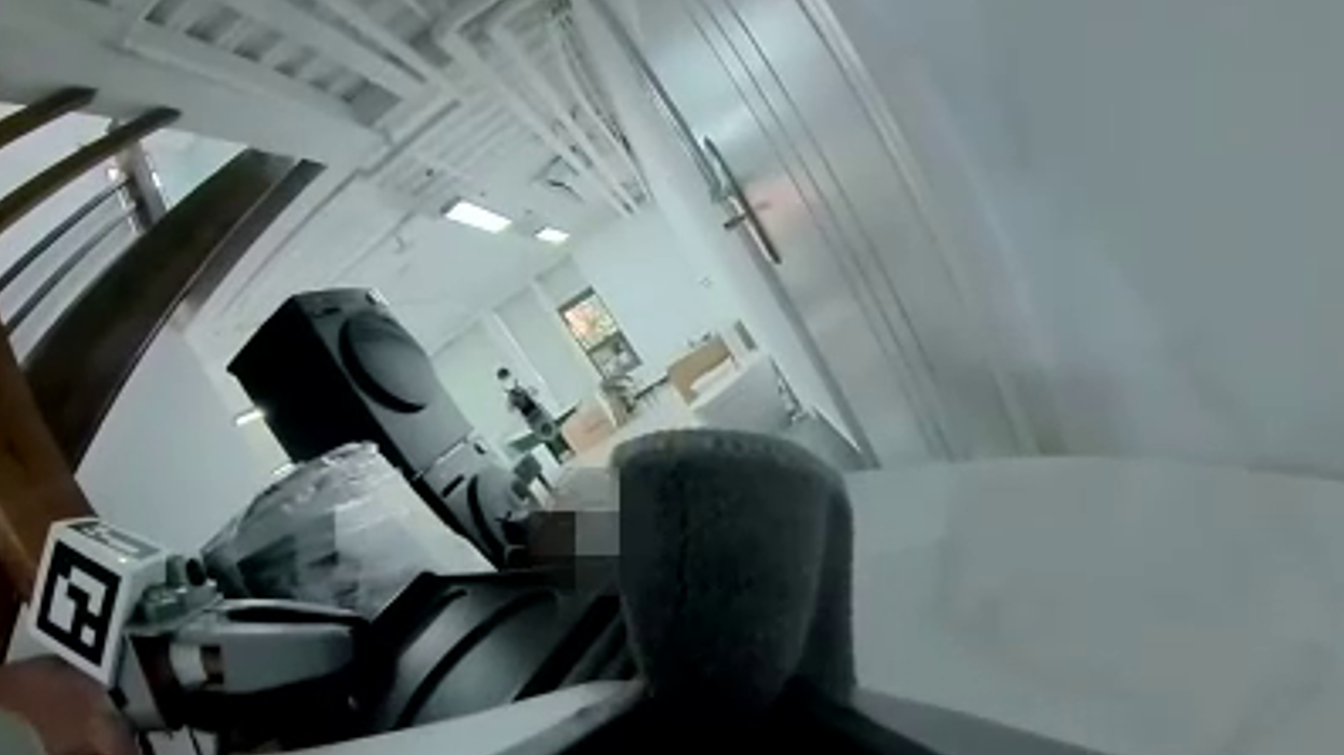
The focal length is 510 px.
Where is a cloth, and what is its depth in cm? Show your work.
Position in the image: (732, 526)
Edge pixels: (729, 430), (744, 707)
Size in pixels = √((744 − 729)² + (707 − 430)²) = 277 px
True size ≈ 5.2 cm
Depth = focal length × true size ÷ size in pixels = 510 × 5.2 ÷ 277 = 9.6 cm
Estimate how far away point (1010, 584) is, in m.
0.16
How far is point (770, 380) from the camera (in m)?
3.81
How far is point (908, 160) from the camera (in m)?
0.38
